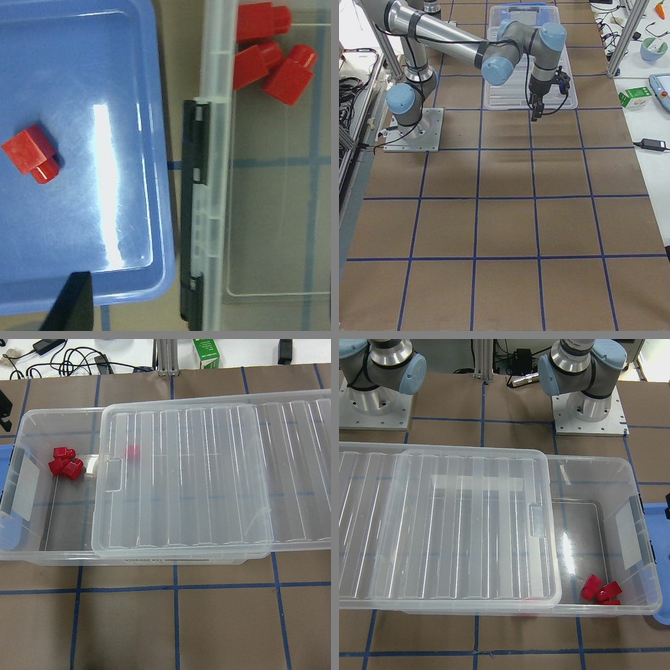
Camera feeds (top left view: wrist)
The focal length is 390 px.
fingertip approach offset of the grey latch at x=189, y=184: 0.113 meters
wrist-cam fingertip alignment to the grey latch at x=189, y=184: Left: 0.006 meters / up: 0.012 meters
